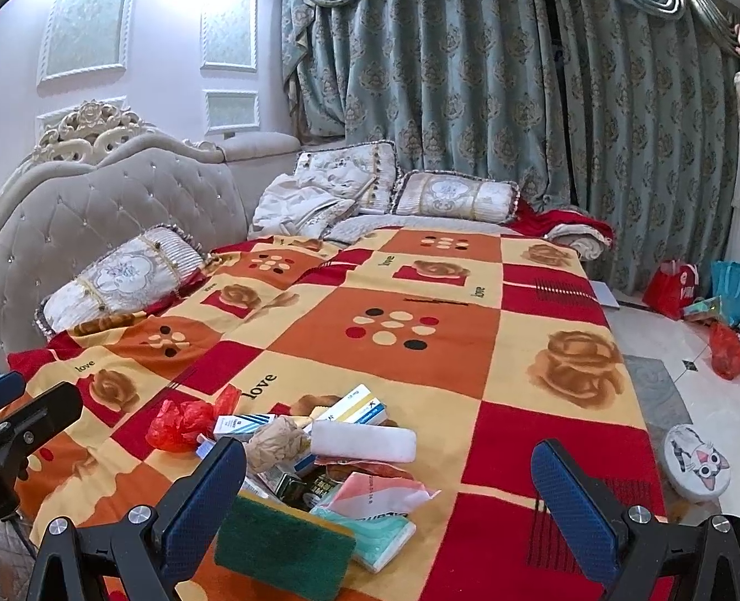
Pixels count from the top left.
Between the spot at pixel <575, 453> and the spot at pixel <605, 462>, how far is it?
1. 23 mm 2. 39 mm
2. 39 mm

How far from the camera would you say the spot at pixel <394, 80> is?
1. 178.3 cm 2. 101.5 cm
1. 178.3 cm

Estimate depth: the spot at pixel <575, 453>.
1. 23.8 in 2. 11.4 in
2. 11.4 in

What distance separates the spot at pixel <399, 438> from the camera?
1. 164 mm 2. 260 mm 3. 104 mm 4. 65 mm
2. 260 mm

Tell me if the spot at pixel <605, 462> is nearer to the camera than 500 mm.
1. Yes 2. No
1. Yes

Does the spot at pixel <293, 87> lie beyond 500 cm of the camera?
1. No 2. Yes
1. No

